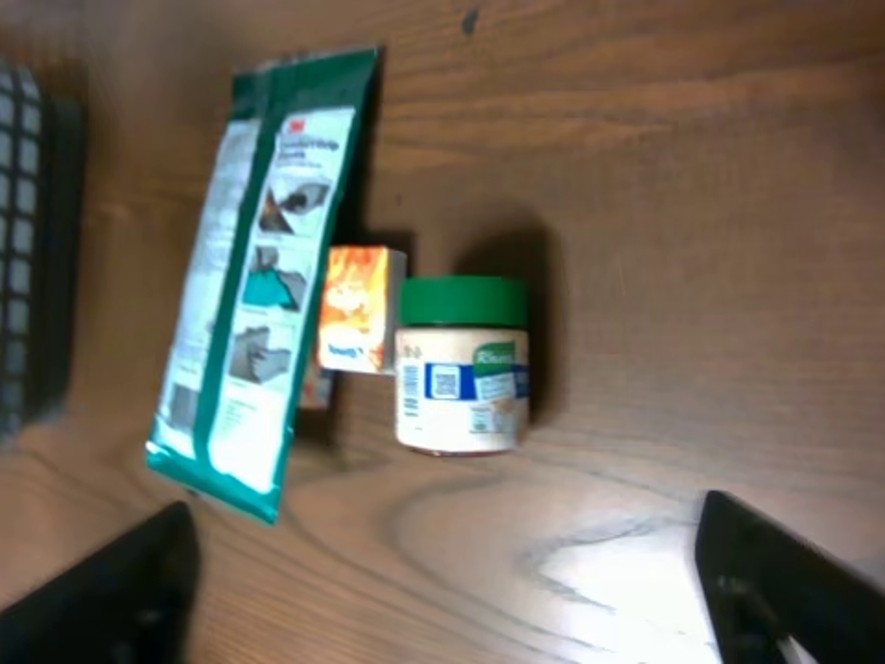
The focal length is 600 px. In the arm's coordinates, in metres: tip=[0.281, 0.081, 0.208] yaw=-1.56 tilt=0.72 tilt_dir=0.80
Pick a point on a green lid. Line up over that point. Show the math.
Green lid: pixel (445, 301)
Going straight down, the gripper lands at: (688, 427)
Offset right in the picture ~ -0.093 m
Offset up in the picture ~ 0.058 m
Picture right, in the arm's axes = (cos(yaw), sin(yaw)) = (cos(-1.56), sin(-1.56)) = (0.011, -1.000)
Picture up, in the arm's axes = (-sin(yaw), cos(yaw)) = (1.000, 0.011)
Move = offset right * picture right + offset up * picture up = -0.093 * (0.011, -1.000) + 0.058 * (1.000, 0.011) = (0.057, 0.094) m
Goal = tip + move = (0.281, 0.081) + (0.057, 0.094) = (0.338, 0.175) m
Distance to move = sqrt(0.057**2 + 0.094**2) = 0.110 m
Already lined up (within 0.02 m)? 0.110 >= 0.02, so no
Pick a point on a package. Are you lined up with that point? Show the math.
Package: pixel (365, 268)
Going straight down, the gripper lands at: (688, 427)
Offset right in the picture ~ -0.170 m
Offset up in the picture ~ 0.084 m
Picture right, in the arm's axes = (cos(yaw), sin(yaw)) = (cos(-1.56), sin(-1.56)) = (0.011, -1.000)
Picture up, in the arm's axes = (-sin(yaw), cos(yaw)) = (1.000, 0.011)
Move = offset right * picture right + offset up * picture up = -0.170 * (0.011, -1.000) + 0.084 * (1.000, 0.011) = (0.082, 0.171) m
Goal = tip + move = (0.281, 0.081) + (0.082, 0.171) = (0.363, 0.252) m
Distance to move = sqrt(0.082**2 + 0.171**2) = 0.190 m
Lined up (within 0.02 m)? 0.190 >= 0.02, so no
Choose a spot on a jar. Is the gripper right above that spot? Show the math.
Jar: pixel (461, 362)
Going straight down, the gripper lands at: (688, 427)
Offset right in the picture ~ -0.086 m
Offset up in the picture ~ 0.030 m
Picture right, in the arm's axes = (cos(yaw), sin(yaw)) = (cos(-1.56), sin(-1.56)) = (0.011, -1.000)
Picture up, in the arm's axes = (-sin(yaw), cos(yaw)) = (1.000, 0.011)
Move = offset right * picture right + offset up * picture up = -0.086 * (0.011, -1.000) + 0.030 * (1.000, 0.011) = (0.029, 0.086) m
Goal = tip + move = (0.281, 0.081) + (0.029, 0.086) = (0.310, 0.167) m
Distance to move = sqrt(0.029**2 + 0.086**2) = 0.091 m
Lined up (within 0.02 m)? 0.091 >= 0.02, so no
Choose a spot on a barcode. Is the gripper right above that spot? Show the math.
Barcode: pixel (412, 369)
Going straight down, the gripper lands at: (688, 427)
Offset right in the picture ~ -0.110 m
Offset up in the picture ~ 0.026 m
Picture right, in the arm's axes = (cos(yaw), sin(yaw)) = (cos(-1.56), sin(-1.56)) = (0.011, -1.000)
Picture up, in the arm's axes = (-sin(yaw), cos(yaw)) = (1.000, 0.011)
Move = offset right * picture right + offset up * picture up = -0.110 * (0.011, -1.000) + 0.026 * (1.000, 0.011) = (0.025, 0.110) m
Goal = tip + move = (0.281, 0.081) + (0.025, 0.110) = (0.306, 0.191) m
Distance to move = sqrt(0.025**2 + 0.110**2) = 0.113 m
Lined up (within 0.02 m)? 0.113 >= 0.02, so no
